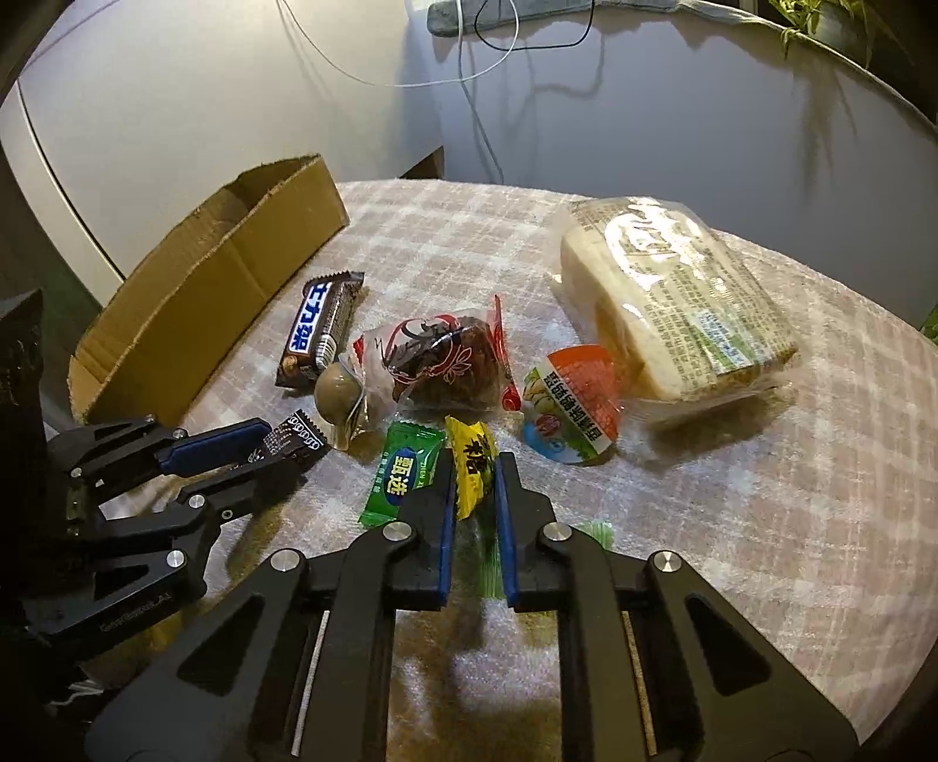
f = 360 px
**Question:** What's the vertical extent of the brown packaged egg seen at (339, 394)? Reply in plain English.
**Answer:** I'd say 26 millimetres.

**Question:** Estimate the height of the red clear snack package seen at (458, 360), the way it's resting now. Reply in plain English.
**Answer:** I'd say 33 millimetres.

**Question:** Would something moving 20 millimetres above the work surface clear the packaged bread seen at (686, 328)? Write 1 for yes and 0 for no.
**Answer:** 0

